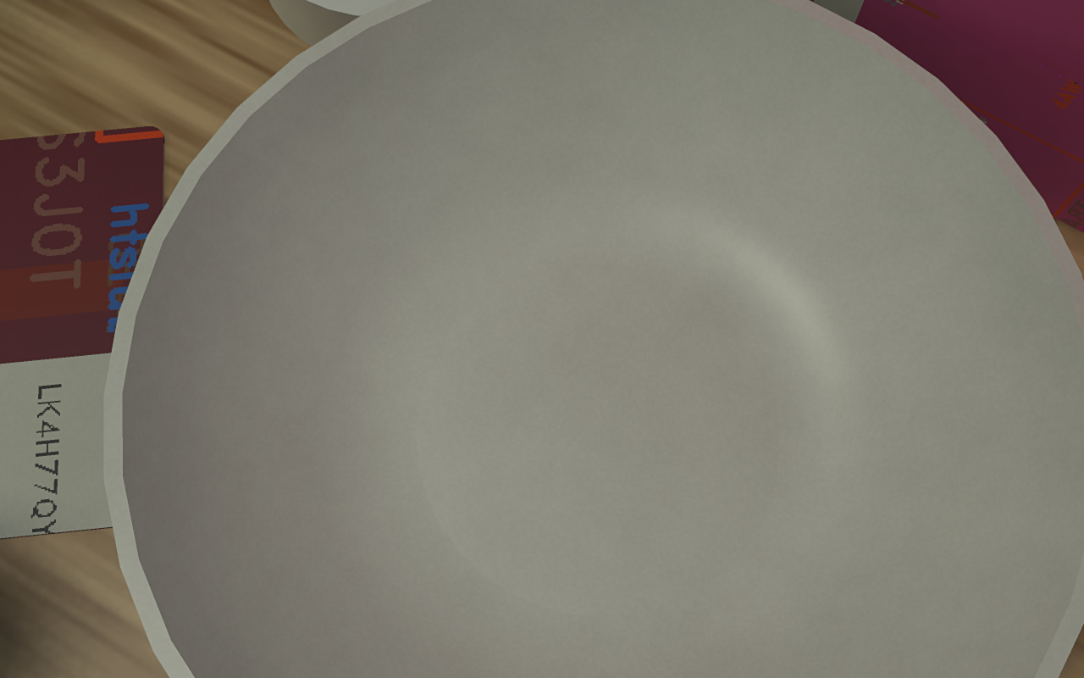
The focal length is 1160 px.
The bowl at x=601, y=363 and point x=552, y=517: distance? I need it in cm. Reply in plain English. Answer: The direct distance between the bowl at x=601, y=363 and point x=552, y=517 works out to 3.2 cm.
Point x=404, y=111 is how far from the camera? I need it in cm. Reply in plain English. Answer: The camera is separated from point x=404, y=111 by 22.3 cm.
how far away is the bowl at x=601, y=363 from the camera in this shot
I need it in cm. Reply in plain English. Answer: The z-distance from the camera to the bowl at x=601, y=363 is 22.6 cm.
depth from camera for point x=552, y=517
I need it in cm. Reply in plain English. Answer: The picture puts point x=552, y=517 at a depth of 21.6 cm.
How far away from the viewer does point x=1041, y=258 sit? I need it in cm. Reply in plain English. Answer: The picture puts point x=1041, y=258 at a depth of 19.7 cm.
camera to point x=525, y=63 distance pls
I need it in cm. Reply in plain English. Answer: The depth of point x=525, y=63 is 22.6 cm.
